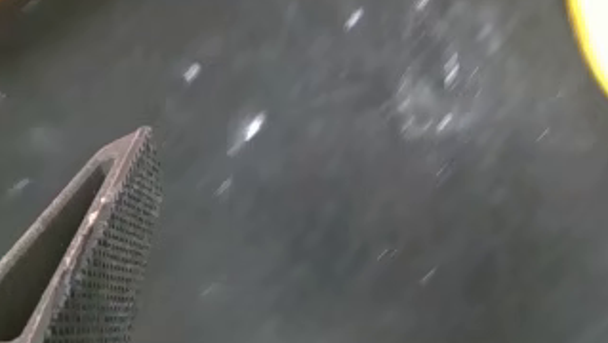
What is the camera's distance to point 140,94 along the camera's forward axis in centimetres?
25.6

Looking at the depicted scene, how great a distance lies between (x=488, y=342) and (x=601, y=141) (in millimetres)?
123

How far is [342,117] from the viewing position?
0.282m

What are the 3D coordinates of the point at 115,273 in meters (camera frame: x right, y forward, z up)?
(-0.030, 0.101, -0.016)

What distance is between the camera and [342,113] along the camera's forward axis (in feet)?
0.923

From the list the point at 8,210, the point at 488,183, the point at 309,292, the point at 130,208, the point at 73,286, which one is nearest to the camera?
the point at 73,286

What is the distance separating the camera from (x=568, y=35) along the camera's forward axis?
1.020 feet

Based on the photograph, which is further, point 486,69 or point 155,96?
point 486,69

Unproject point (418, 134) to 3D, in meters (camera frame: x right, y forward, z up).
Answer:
(0.055, 0.293, 0.018)

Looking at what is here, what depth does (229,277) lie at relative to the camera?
10.85 inches

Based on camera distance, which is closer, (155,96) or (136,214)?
(136,214)

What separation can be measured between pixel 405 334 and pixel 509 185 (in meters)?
0.092

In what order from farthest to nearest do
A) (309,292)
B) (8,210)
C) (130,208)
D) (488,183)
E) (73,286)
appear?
(488,183) → (309,292) → (8,210) → (130,208) → (73,286)

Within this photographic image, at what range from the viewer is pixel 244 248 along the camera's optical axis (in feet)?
0.906

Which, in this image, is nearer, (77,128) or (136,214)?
(136,214)

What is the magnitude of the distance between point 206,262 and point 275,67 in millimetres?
90

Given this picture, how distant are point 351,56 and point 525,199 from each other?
4.72 inches

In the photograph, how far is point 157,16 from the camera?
0.833 feet

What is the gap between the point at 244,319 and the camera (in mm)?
280

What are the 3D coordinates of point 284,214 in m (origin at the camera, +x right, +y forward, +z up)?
(-0.008, 0.279, -0.019)

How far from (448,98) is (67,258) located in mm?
236

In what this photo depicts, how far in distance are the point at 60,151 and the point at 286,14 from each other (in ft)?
0.360

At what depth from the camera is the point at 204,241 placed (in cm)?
27.1
